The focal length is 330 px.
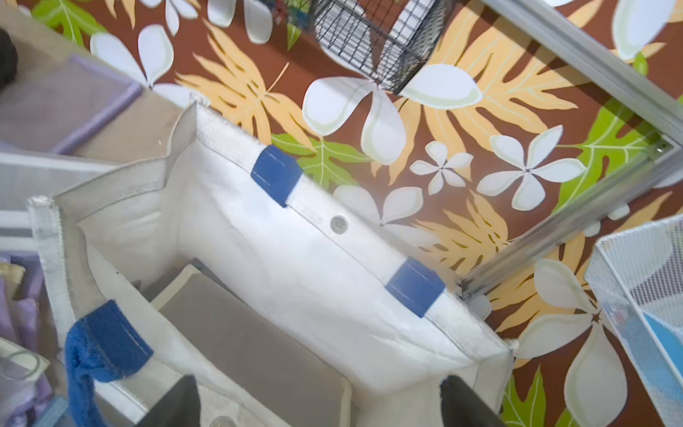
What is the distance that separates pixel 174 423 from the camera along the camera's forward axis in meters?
0.08

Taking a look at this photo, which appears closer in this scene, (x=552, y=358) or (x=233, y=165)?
(x=233, y=165)

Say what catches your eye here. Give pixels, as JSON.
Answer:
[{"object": "grey pencil pouch", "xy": [259, 346]}]

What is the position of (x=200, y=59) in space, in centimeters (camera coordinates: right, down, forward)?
(-23.6, -23.9, 52.8)

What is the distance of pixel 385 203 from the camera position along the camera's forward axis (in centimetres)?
63.7

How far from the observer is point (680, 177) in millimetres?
463

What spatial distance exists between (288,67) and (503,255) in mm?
503

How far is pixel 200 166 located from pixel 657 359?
40.6 centimetres

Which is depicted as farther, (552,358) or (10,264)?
(552,358)

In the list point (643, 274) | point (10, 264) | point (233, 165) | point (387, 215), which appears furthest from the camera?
point (387, 215)

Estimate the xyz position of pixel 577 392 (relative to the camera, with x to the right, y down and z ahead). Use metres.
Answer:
(0.301, 0.214, 0.446)

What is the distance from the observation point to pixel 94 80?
50.0 centimetres

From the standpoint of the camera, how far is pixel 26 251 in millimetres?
314

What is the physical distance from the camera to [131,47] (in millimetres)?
536

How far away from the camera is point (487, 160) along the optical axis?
1.782 feet

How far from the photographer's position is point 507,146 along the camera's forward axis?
523 millimetres

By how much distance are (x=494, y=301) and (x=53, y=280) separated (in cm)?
68.1

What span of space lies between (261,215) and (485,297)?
0.56m
